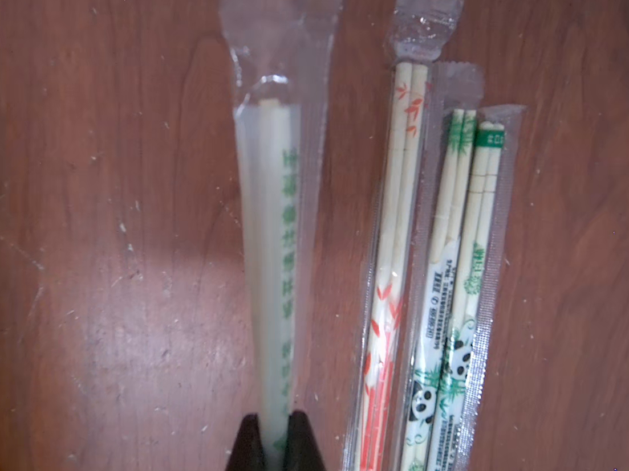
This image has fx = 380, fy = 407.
Determine whether the point at <140, 284> or the point at <621, 364> is closer to the camera. -> the point at <140, 284>
Could you estimate how far the point at <57, 441> is from the camera in cm? Roughly is fine. -> 15 cm
Report the depth value at the point at <191, 425>. (in cm) Roughly is fine. -> 16 cm
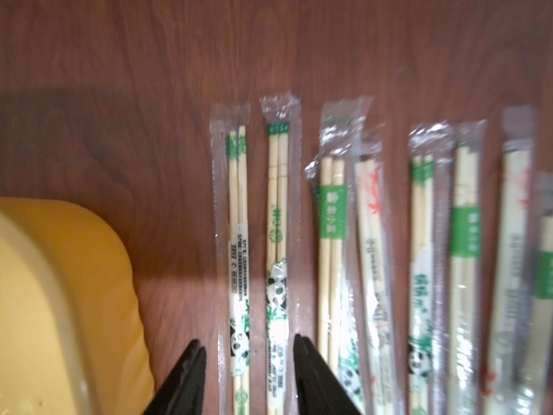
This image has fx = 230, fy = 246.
Could you estimate how far the point at <136, 337> is from the camera in cm? Roughly is fine. -> 12 cm
Report the depth value at the point at <442, 394>. (in cm) Roughly is fine. -> 16 cm
